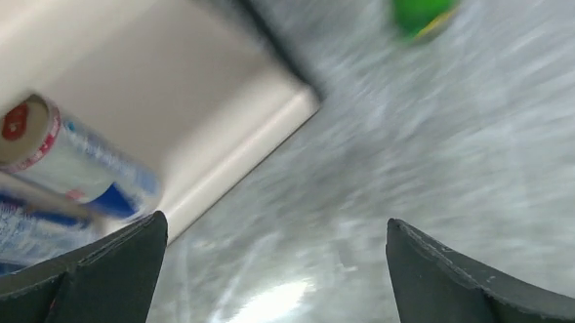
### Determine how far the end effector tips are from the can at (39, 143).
6.5in

